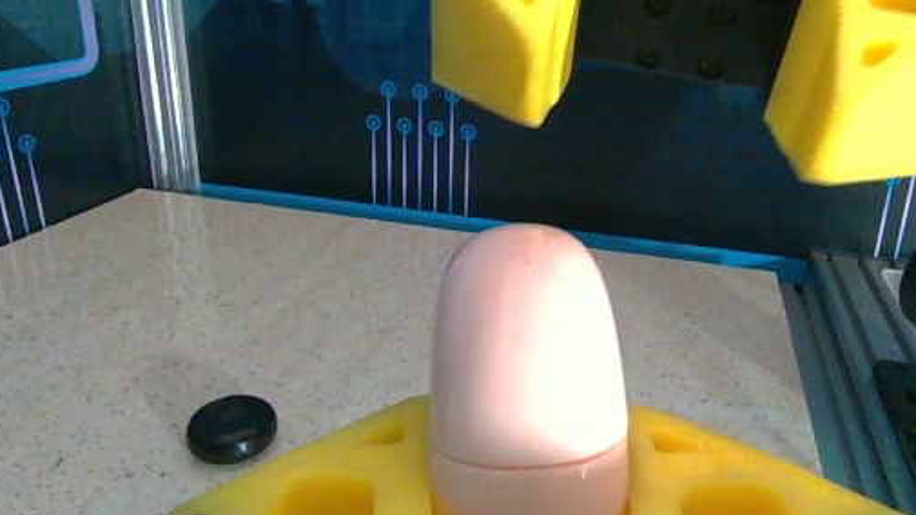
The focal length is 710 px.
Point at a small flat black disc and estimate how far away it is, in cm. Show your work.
Pixel: (229, 425)
Edges: (187, 430), (276, 430)
Size in pixels = 276 - 187 = 89 px
Real size ≈ 4.8 cm
Distance = focal length * real size / size in pixels = 710 * 4.8 / 89 = 38.3 cm
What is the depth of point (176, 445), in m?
0.406
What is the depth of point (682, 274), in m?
0.652
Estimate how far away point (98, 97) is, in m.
0.748
